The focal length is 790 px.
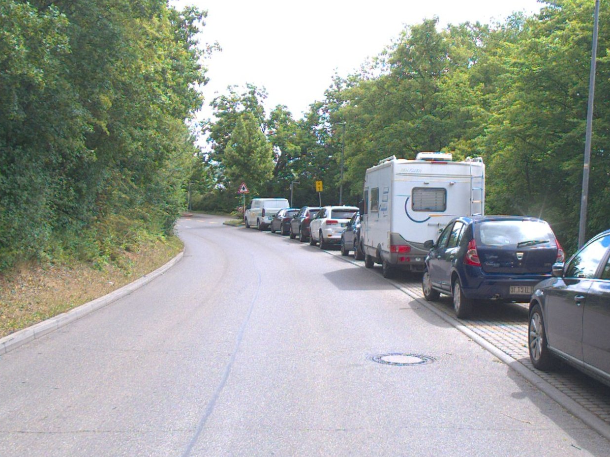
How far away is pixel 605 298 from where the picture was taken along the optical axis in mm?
6255

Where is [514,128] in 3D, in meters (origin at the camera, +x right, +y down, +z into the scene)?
(5.55, -2.53, 20.67)

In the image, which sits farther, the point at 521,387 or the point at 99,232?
the point at 99,232

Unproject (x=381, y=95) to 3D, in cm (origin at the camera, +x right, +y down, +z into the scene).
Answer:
(450, -752, 4678)

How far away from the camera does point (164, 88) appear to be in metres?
18.9

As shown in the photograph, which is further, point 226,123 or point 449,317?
point 226,123

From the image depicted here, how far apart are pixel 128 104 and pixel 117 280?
3.83m

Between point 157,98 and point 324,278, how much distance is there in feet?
19.3

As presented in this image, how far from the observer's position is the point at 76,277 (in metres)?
15.5

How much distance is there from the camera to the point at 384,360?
869 centimetres

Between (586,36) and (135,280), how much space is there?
11.7m

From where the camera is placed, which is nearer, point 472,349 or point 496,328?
point 472,349

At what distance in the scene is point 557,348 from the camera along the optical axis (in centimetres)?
747

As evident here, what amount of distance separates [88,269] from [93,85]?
12.2ft

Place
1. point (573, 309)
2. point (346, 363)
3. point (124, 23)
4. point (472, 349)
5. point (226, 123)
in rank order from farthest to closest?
point (226, 123) > point (124, 23) > point (472, 349) > point (346, 363) > point (573, 309)

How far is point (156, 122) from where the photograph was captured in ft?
66.9

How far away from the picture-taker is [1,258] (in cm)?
1307

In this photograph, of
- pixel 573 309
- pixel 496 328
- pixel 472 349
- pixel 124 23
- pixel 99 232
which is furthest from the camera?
pixel 99 232

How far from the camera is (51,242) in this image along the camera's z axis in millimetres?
16475

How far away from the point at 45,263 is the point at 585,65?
13623 millimetres

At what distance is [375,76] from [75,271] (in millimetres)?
41169

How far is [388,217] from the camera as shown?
1889 centimetres

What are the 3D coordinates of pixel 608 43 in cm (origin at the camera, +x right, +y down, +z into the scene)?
(716, -415, 1825)
